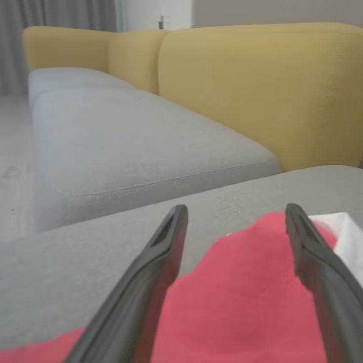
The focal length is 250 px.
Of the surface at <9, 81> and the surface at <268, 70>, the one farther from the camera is the surface at <9, 81>.
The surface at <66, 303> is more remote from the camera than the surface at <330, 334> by 15.1 centimeters.
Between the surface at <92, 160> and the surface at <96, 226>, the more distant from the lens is the surface at <92, 160>.
